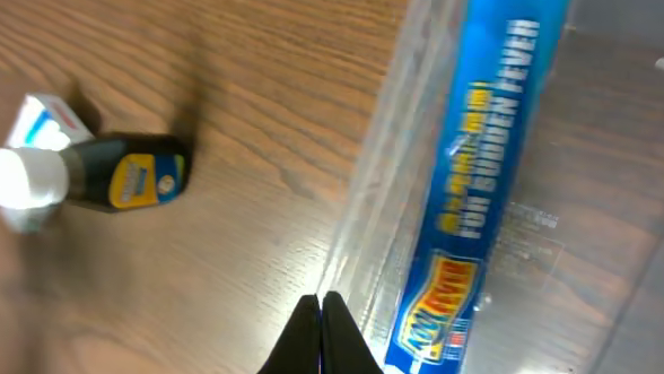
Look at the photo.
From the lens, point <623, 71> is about 17.5 cm away.
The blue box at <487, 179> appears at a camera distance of 13.9 cm.
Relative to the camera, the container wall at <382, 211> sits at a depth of 22.1 cm.
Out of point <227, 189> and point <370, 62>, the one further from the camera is point <227, 189>.
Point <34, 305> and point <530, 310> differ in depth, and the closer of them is point <530, 310>.
